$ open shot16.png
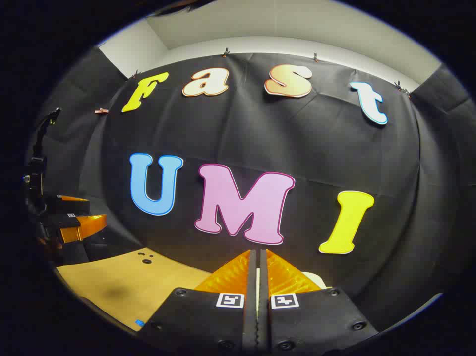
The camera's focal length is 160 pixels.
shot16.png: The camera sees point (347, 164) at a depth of 453mm.
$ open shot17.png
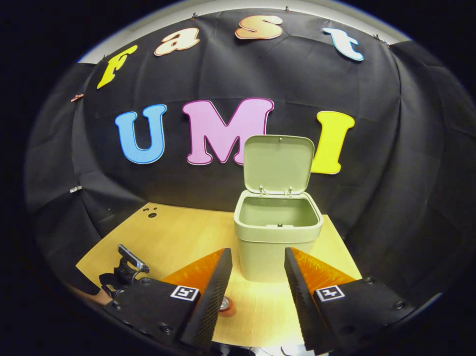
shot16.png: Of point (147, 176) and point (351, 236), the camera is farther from point (147, 176).
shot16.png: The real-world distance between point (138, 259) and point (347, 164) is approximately 1108mm.
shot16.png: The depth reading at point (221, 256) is 605mm.
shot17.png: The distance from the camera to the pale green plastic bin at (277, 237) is 293mm.
